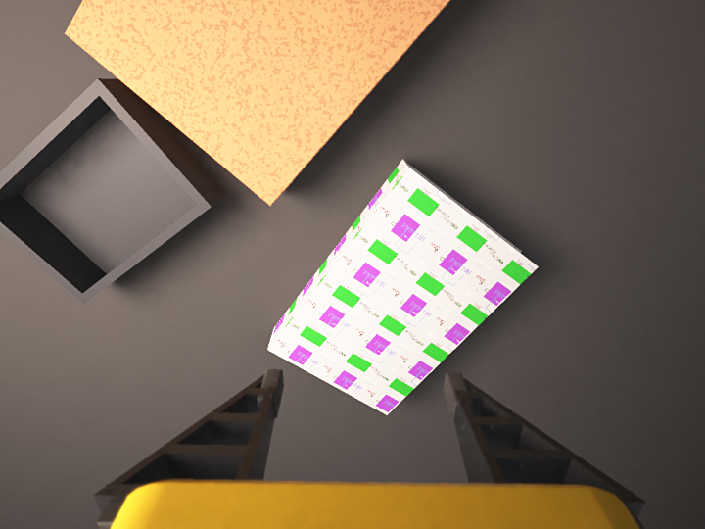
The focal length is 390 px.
Query: How far is the tray at pixel (x=101, y=189) to the book at pixel (x=399, y=292)?
A. 9 centimetres B. 27 centimetres C. 5 centimetres D. 15 centimetres
Result: B.
Query: What is the distance between the camera and the surface at (x=22, y=254)?
A. 10 centimetres B. 19 centimetres C. 35 centimetres D. 65 centimetres
Result: C.
Query: What distance is the book at pixel (x=399, y=292) from the camera at?
A. 33 centimetres B. 72 centimetres C. 343 centimetres D. 157 centimetres
Result: A.
Query: Work out how far the surface at (x=490, y=341) is from the camera's viewpoint.
A. 40 centimetres B. 73 centimetres
Result: A.
Query: Let me know the depth of the surface at (x=671, y=253).
A. 36 centimetres B. 15 centimetres C. 55 centimetres D. 23 centimetres
Result: A.
Query: How far back from the lens is the tray at pixel (x=101, y=189)?
A. 16 centimetres B. 32 centimetres C. 64 centimetres D. 128 centimetres
Result: B.
